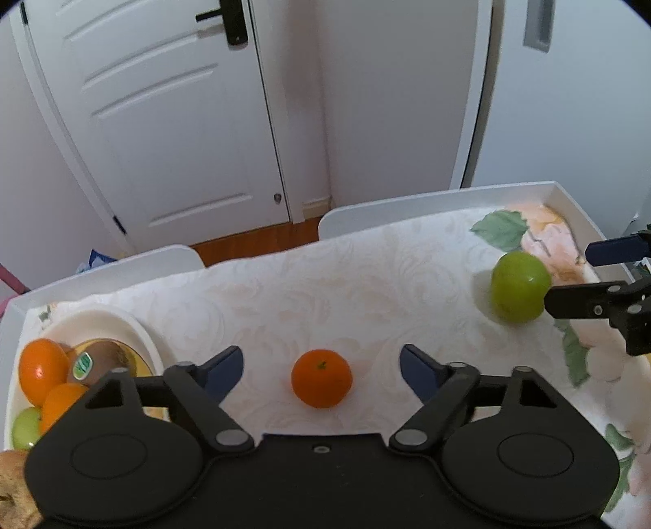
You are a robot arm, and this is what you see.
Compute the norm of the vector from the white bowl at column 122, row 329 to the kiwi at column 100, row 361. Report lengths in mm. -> 39 mm
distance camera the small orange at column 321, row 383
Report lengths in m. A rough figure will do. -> 0.17 m
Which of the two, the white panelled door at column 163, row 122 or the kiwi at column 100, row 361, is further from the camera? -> the white panelled door
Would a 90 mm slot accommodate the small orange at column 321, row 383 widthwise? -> yes
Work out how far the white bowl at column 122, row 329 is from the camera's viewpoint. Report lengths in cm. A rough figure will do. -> 20 cm
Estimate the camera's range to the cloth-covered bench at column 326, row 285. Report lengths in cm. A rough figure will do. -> 24 cm
